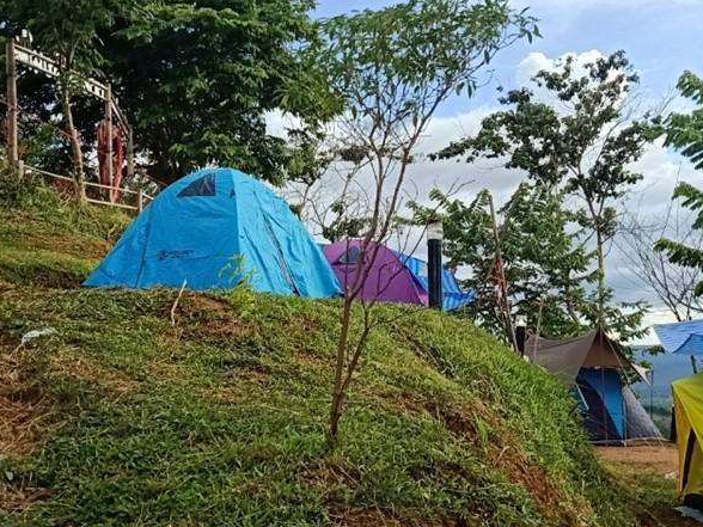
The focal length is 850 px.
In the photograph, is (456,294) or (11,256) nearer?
(11,256)

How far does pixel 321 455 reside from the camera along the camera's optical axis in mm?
4005

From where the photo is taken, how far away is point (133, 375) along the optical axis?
5095mm

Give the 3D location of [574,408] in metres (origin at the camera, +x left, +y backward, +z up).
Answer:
(-2.52, -9.89, -1.64)

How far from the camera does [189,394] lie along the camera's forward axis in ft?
15.7

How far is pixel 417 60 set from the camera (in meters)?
4.28

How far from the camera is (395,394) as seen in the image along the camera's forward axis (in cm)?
569

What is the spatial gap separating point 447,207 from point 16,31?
31.0 ft

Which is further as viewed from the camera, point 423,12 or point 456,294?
point 456,294

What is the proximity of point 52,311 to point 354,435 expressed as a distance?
3.01 meters

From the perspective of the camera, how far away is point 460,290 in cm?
1844

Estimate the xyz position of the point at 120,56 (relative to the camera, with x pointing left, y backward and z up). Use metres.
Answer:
(4.95, -17.89, 4.42)

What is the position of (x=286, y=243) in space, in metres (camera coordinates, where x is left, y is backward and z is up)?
(0.78, -10.09, 0.24)

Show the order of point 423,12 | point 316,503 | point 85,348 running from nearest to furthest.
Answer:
point 316,503 → point 423,12 → point 85,348

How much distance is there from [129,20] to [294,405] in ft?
44.8

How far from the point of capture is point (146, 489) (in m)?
3.57

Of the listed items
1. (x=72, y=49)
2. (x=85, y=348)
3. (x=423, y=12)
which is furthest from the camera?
(x=72, y=49)

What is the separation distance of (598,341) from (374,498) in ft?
41.0

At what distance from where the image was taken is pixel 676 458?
46.9 feet

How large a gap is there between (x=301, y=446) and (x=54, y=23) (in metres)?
12.9

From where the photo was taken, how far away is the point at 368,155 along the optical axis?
4334mm

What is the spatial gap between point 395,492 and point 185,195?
20.8 ft

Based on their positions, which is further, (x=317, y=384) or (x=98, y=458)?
(x=317, y=384)
